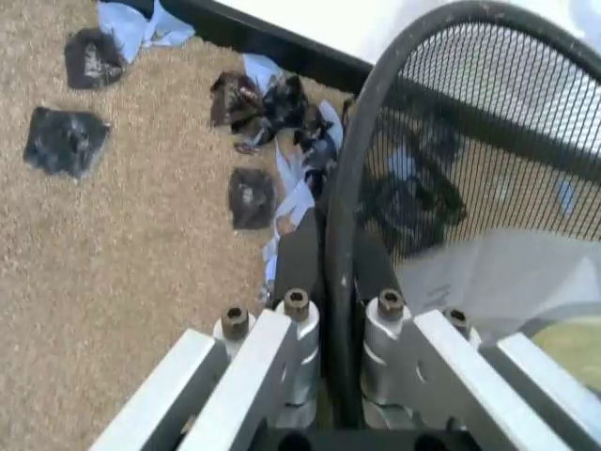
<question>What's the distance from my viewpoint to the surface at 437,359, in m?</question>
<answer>Looks like 0.069 m.</answer>
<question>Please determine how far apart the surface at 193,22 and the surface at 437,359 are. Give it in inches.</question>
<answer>Around 16.2 in.</answer>
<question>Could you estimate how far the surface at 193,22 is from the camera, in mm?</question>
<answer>Somewhere near 379 mm.</answer>
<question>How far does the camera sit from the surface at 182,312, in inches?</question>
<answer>I'd say 13.5 in.</answer>
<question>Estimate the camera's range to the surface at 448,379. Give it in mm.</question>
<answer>That's 66 mm.</answer>
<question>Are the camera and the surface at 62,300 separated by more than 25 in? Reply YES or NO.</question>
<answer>NO.</answer>
